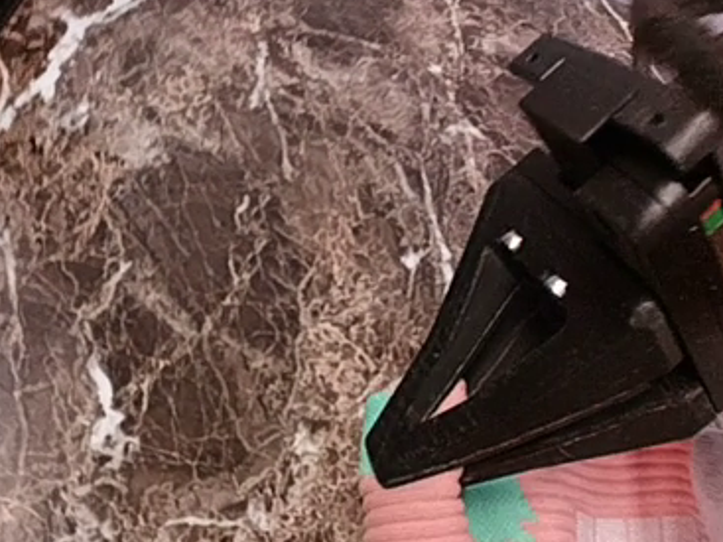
| point (186, 231) camera range | 210 mm |
| depth reading for point (105, 470) | 158 mm |
| sensor-to-point (6, 227) distance | 187 mm |
| distance from camera to point (666, 369) | 127 mm |
| measured depth of point (36, 219) | 193 mm |
| d_depth(point (119, 271), point (199, 470)) | 26 mm |
